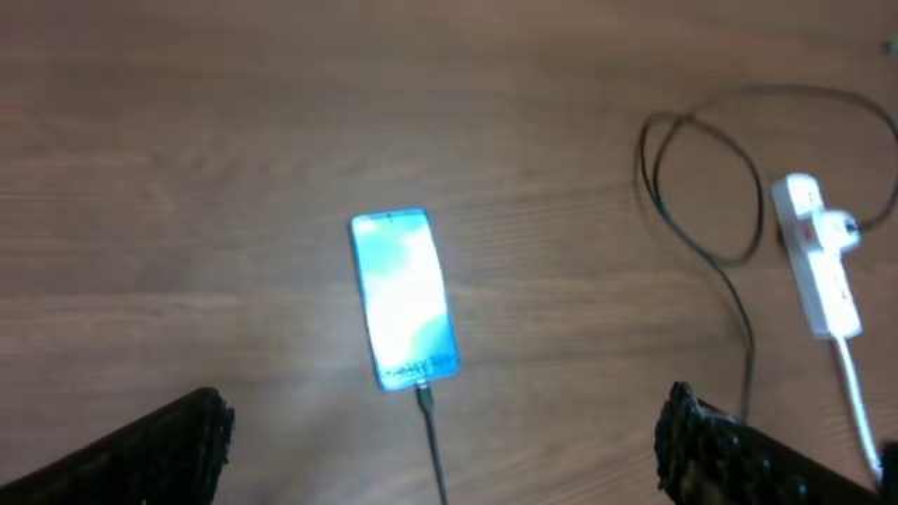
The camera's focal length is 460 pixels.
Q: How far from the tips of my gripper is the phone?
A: 32.8 cm
